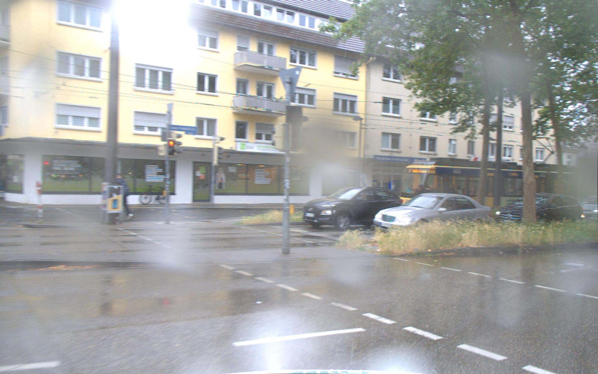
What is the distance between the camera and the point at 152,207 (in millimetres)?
27866

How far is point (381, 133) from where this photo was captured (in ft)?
135

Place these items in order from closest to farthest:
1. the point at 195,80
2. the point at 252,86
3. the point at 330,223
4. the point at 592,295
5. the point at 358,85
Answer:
the point at 592,295 < the point at 330,223 < the point at 195,80 < the point at 252,86 < the point at 358,85

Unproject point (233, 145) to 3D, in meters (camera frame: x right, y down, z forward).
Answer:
(-4.75, -2.45, 33.89)

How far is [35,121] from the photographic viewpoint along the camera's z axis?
27377 mm

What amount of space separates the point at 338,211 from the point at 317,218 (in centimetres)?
77

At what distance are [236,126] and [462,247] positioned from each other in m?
27.4

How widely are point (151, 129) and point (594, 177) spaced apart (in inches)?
1321

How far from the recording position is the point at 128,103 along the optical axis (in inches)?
1184

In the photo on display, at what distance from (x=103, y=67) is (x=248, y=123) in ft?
32.1

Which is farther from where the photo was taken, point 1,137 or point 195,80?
point 195,80

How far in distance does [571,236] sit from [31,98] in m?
26.5

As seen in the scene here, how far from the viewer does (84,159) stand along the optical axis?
3287 centimetres

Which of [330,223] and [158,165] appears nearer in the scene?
[330,223]

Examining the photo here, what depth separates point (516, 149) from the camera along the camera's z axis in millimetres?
51464

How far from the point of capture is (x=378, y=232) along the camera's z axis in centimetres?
1387

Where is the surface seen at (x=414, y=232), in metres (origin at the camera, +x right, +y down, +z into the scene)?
(2.83, 1.19, 12.83)

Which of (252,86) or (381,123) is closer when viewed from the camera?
(252,86)

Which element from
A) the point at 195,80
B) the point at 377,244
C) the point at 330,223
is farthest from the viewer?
the point at 195,80

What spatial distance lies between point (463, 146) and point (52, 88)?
34.6 m

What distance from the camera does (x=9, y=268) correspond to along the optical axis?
8278mm

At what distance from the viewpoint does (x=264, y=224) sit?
18.8 m

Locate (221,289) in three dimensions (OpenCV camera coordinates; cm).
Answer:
(-123, 149, 746)
